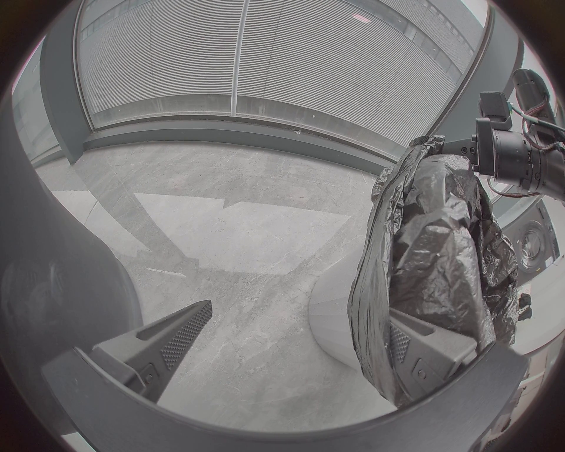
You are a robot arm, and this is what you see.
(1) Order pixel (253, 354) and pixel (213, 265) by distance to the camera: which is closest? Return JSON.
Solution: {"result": "pixel (253, 354)"}
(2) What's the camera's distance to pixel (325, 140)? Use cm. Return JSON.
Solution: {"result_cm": 46.5}
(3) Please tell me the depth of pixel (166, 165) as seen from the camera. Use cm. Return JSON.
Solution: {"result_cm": 33.9}
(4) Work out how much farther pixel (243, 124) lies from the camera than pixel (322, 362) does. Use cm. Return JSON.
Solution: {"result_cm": 22.5}
